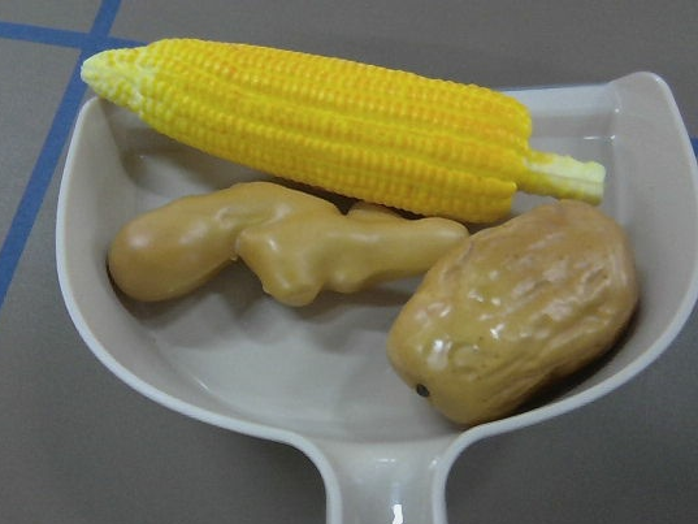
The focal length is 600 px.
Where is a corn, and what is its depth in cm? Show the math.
Location: (391, 137)
Edges: (83, 77), (602, 180)
Span in pixels = √((602 - 83)² + (180 - 77)²) = 529 px
Physical span ≈ 20.1 cm
Depth = focal length × physical span / span in pixels = 600 × 20.1 / 529 = 22.8 cm
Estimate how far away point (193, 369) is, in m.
0.231
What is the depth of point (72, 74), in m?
0.303
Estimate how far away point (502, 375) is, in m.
0.188
